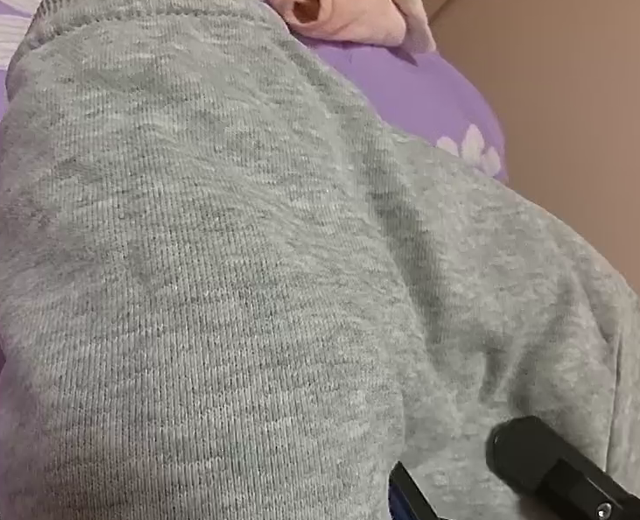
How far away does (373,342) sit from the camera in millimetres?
95

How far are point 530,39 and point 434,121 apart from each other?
831mm

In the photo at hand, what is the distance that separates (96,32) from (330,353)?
8.5 centimetres

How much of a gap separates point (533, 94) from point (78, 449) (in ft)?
4.790

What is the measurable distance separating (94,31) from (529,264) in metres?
0.134

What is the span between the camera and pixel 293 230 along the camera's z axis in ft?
0.324

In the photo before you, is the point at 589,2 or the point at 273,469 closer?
the point at 273,469

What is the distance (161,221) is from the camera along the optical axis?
85 millimetres

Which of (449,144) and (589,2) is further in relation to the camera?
(589,2)

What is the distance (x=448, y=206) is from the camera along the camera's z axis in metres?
0.148

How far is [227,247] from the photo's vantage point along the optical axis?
86 mm

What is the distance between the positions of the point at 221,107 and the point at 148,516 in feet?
0.256

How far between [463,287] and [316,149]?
0.170ft

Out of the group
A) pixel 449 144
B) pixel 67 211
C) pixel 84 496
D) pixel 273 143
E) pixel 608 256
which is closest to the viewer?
pixel 84 496

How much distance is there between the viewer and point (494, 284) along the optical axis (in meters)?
0.147

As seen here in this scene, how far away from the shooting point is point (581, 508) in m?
0.132

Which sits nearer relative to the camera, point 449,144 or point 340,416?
point 340,416

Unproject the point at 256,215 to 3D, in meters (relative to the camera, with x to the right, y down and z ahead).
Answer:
(-0.011, -0.008, 0.094)

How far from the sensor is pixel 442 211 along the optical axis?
0.477ft

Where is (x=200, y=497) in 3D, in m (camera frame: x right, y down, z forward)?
(-0.015, 0.031, 0.064)

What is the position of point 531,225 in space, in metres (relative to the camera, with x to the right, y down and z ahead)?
(0.069, -0.012, 0.166)

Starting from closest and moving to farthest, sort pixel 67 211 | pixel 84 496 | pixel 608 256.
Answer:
pixel 84 496 → pixel 67 211 → pixel 608 256

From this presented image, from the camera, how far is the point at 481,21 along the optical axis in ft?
4.826
